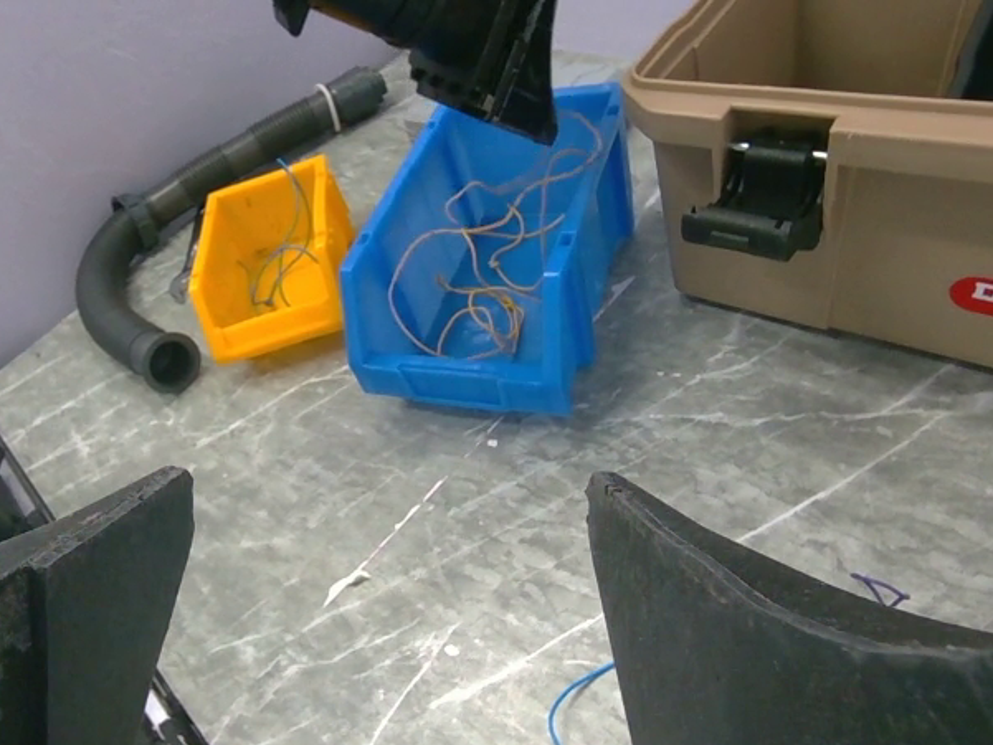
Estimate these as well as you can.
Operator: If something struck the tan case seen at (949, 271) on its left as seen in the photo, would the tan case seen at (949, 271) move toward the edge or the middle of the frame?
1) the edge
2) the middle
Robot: 1
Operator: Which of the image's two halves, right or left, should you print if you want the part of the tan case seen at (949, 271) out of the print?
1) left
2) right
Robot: 1
